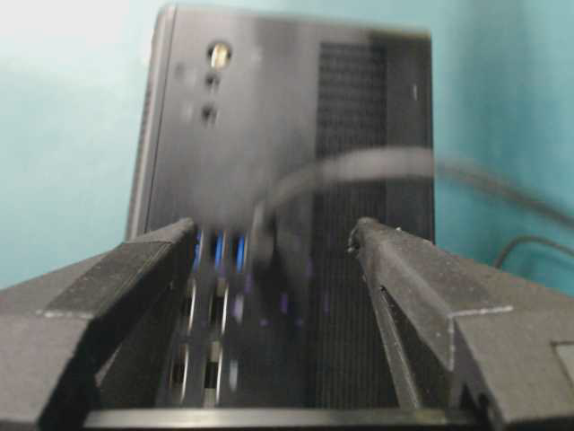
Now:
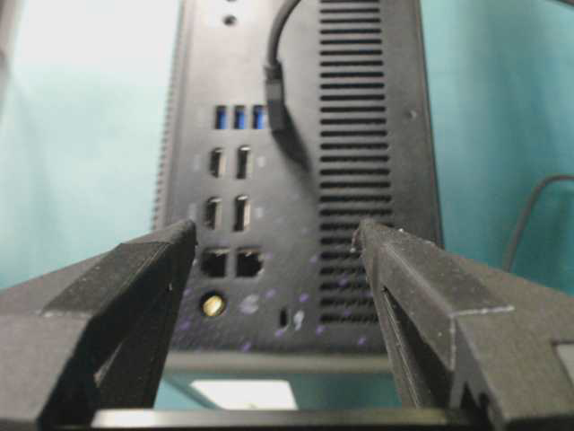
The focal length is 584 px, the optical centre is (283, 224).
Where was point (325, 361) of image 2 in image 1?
out of view
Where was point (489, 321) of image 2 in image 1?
on the gripper
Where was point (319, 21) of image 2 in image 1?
[314, 123]
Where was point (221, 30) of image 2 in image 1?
[198, 124]
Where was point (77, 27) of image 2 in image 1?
[11, 3]
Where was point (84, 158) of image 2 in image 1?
[17, 171]
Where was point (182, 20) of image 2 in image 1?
[150, 103]
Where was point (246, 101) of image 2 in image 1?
[224, 225]
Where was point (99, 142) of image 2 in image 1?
[35, 153]
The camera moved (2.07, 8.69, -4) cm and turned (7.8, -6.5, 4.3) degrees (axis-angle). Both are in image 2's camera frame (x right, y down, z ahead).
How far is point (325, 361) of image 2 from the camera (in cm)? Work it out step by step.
In image 1: out of view, so can't triangulate
Depth by eye: about 21.7 cm
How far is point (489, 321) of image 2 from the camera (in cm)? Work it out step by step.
In image 1: it moves with the camera, so can't triangulate
Depth by eye: about 8.6 cm
